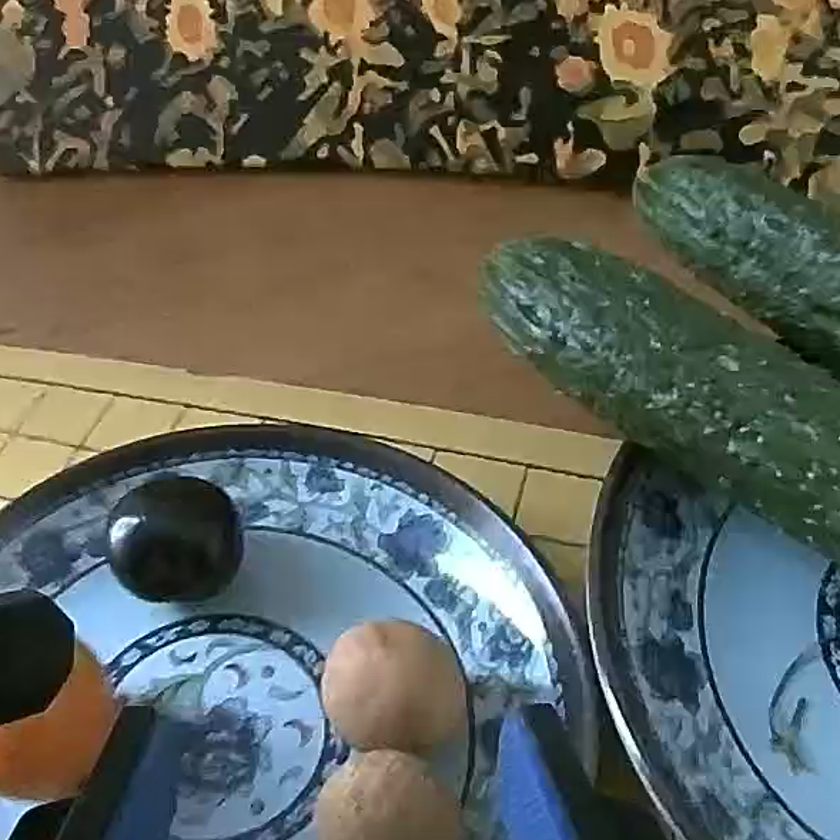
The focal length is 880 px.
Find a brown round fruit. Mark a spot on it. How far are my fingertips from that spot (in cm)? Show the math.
Where the fingertips would meet: pixel (350, 743), depth ≈ 12.9 cm
Brown round fruit: pixel (392, 686), depth ≈ 15.0 cm
Ahead = object depth − fingertip depth = 15.0 − 12.9 = 2.1 cm
Right of the fingertips ≈ 0.7 cm
Down from the fingertips ≈ -0.5 cm
Straight-line distance = √(ahead² + right² + down²) = √(2.1² + 0.7² + (-0.5)²) = 2.3 cm
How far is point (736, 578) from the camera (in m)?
0.180
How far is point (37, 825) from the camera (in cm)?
8.8
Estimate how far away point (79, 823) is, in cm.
8.8
